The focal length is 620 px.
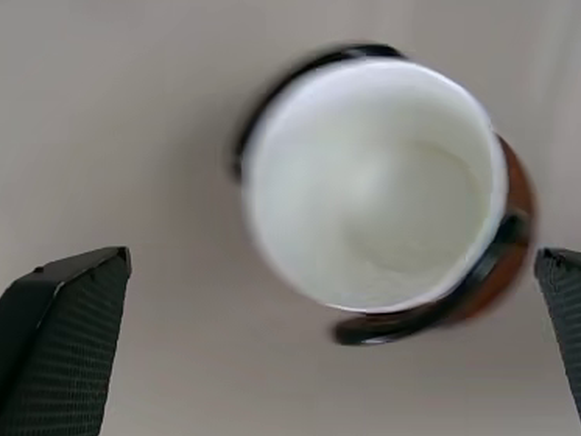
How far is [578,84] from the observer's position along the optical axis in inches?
10.82

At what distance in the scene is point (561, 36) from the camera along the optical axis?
0.28m

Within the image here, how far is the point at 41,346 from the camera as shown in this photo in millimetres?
65

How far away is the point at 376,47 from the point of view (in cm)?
19.1

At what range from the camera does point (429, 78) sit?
0.18 metres

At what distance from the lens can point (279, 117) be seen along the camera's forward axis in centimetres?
19.5

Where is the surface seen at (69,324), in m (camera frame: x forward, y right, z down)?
(0.074, -0.027, 0.013)

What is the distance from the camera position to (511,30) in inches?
11.20

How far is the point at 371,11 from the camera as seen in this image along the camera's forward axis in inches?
12.07

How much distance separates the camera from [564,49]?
0.28 metres
